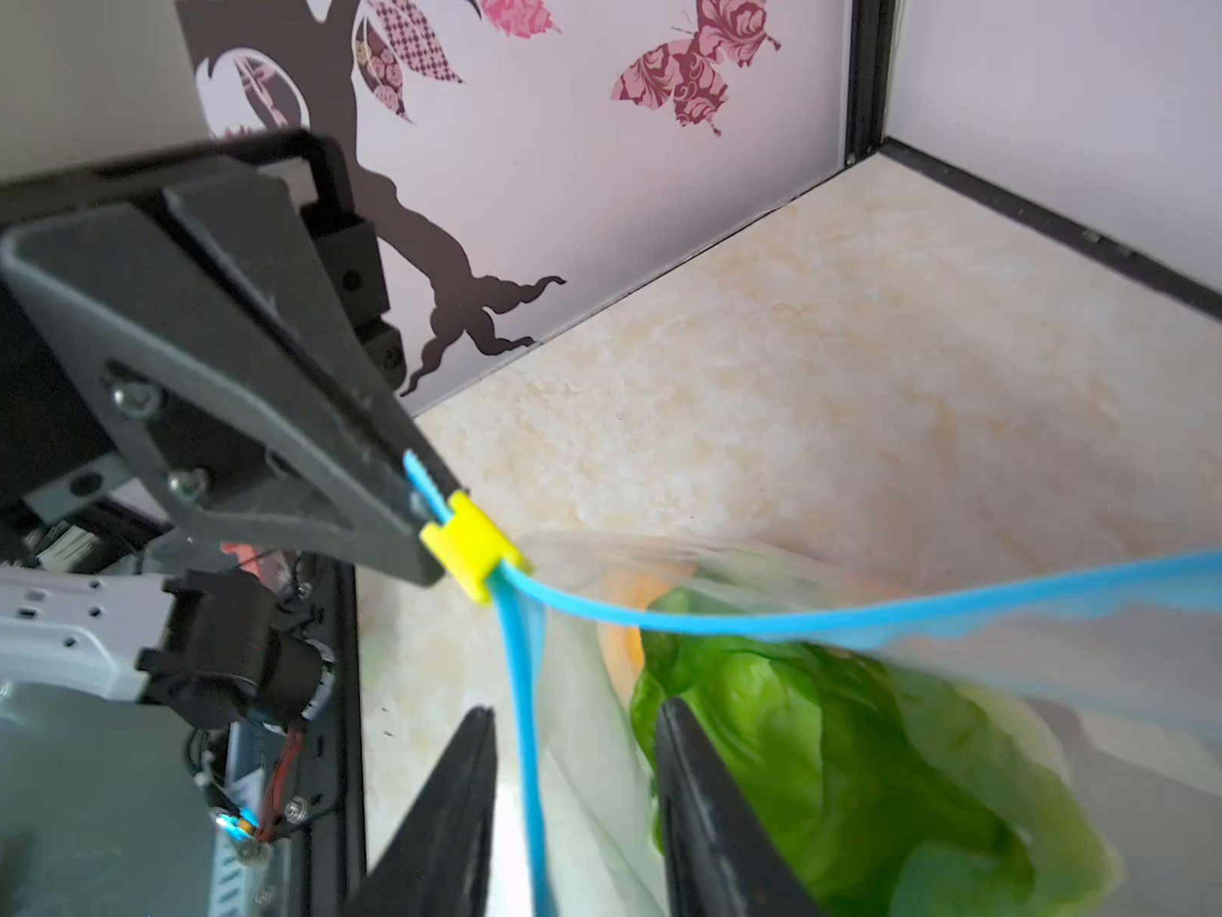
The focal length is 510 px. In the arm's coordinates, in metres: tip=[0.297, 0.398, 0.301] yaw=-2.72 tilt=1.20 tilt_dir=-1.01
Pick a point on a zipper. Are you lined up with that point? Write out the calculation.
Zipper: at (527, 715)
Spot straight below the gripper: (727, 850)
Offset right in the picture: about -0.015 m
Offset up in the picture: about 0.007 m
Picture right, in the arm's axes = (cos(yaw), sin(yaw)) = (cos(-2.72), sin(-2.72)) = (-0.912, -0.409)
Picture up, in the arm's axes = (-sin(yaw), cos(yaw)) = (0.409, -0.912)
Move = offset right * picture right + offset up * picture up = -0.015 * (-0.912, -0.409) + 0.007 * (0.409, -0.912) = (0.017, 0.000) m
Target = tip + move = (0.297, 0.398) + (0.017, 0.000) = (0.314, 0.398) m
Length of the move = sqrt(0.017^2 + 0.000^2) = 0.017 m
Lined up (within 0.02 m)? 0.017 < 0.02, so yes
